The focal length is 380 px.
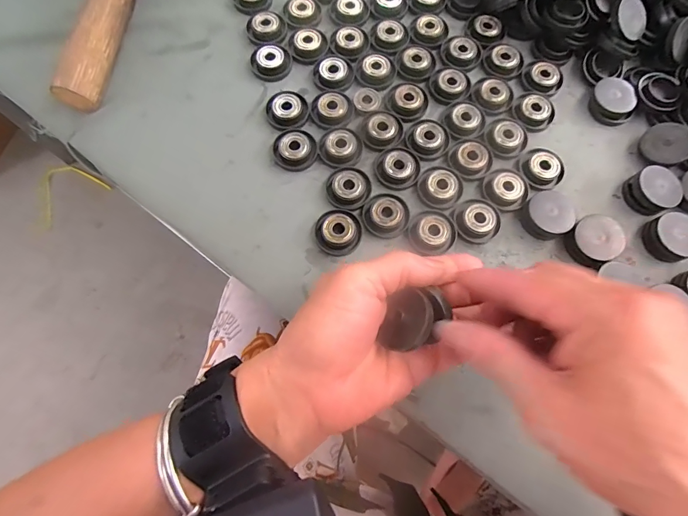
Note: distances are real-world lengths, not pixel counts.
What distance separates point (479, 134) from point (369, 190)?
0.098 m

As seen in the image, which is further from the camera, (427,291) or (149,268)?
(149,268)

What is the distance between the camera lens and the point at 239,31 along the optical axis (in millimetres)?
323

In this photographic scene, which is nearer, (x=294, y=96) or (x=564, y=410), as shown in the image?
(x=564, y=410)

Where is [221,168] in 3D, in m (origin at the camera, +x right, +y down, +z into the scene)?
(-0.089, -0.064, 0.277)

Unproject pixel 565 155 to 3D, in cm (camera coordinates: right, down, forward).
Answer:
(16.8, -7.7, 29.1)

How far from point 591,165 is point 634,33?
11.2 centimetres

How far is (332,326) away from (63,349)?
3.567ft

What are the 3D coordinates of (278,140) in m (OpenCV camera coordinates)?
(-0.048, -0.087, 0.284)

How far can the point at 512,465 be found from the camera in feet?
0.752

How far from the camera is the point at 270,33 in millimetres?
317

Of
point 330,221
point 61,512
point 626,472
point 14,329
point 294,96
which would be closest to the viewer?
point 626,472

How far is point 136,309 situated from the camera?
1020 mm

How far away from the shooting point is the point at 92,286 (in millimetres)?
937

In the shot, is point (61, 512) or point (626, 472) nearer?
point (626, 472)

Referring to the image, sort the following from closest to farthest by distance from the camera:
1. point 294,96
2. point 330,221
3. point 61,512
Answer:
point 61,512
point 330,221
point 294,96

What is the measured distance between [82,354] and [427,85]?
3.522 ft

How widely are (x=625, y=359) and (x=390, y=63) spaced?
267 mm

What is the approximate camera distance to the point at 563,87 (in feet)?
1.033

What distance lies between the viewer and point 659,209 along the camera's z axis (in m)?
0.270

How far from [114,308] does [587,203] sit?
105.0 cm

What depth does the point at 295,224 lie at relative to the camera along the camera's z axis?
0.273 metres

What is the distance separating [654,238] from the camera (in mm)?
269
